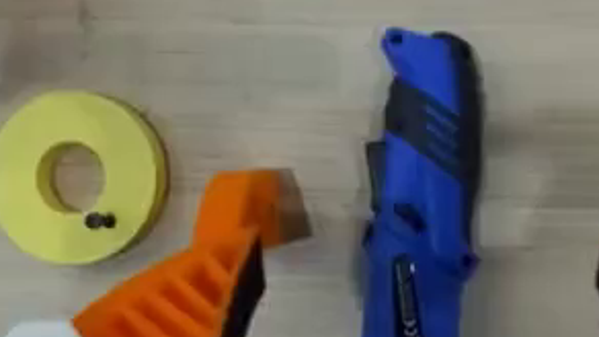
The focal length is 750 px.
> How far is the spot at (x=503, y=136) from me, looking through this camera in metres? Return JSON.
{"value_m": 0.374}
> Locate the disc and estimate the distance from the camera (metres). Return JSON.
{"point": [72, 177], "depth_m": 0.416}
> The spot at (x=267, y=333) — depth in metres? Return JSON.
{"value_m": 0.397}
